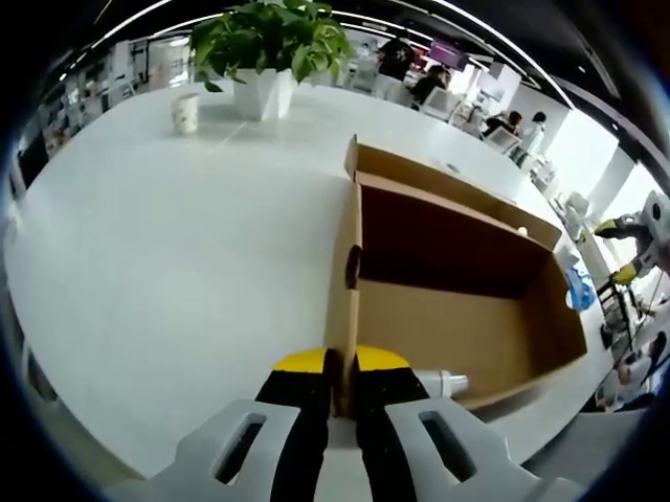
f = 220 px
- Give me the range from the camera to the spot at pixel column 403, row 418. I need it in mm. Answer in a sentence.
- The distance from the camera to the spot at pixel column 403, row 418 comes out to 53 mm.
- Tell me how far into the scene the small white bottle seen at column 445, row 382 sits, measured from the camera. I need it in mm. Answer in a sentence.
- The z-distance from the camera to the small white bottle seen at column 445, row 382 is 145 mm.
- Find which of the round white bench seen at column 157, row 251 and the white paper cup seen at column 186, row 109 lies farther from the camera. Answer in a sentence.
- Of the two, the round white bench seen at column 157, row 251 and the white paper cup seen at column 186, row 109, the farther is the white paper cup.
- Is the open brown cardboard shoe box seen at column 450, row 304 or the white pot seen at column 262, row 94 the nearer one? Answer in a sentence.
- When the open brown cardboard shoe box seen at column 450, row 304 and the white pot seen at column 262, row 94 are compared by distance to the camera, the closer is the open brown cardboard shoe box.
